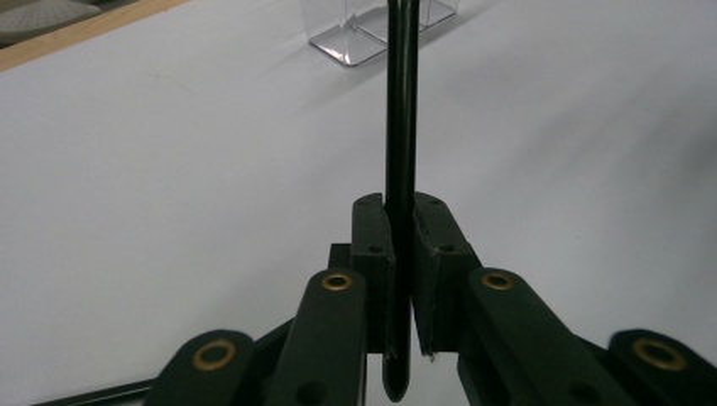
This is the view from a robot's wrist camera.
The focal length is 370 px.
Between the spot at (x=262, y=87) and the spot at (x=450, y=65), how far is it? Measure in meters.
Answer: Around 0.141 meters.
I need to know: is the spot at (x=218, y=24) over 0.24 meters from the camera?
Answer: yep
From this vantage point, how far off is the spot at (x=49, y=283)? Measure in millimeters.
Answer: Maybe 183 millimeters.
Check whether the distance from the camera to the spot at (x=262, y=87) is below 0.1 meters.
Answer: nope
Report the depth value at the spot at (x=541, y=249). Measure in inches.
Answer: It's about 7.1 inches away.
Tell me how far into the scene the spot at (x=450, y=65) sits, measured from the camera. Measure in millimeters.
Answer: About 276 millimeters from the camera.
